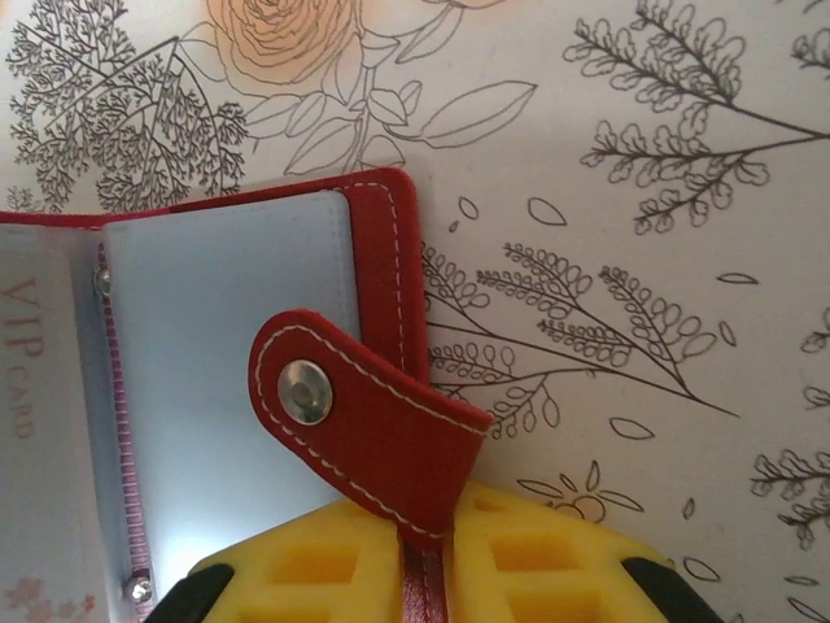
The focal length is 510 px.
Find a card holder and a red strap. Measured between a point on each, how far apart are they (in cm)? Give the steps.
Card holder: at (200, 273), depth ≈ 9.7 cm
Red strap: at (396, 444), depth ≈ 7.2 cm
Offset in the image plane ≈ 4.7 cm
Depth offset = 9.7 - 7.2 = 2.5 cm
Straight-line distance = √(offset in the image plane² + depth offset²) = √(4.7² + 2.5²) = 5.3 cm
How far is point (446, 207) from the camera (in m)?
0.089
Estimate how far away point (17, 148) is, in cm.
13.5
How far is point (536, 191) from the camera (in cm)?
8.2
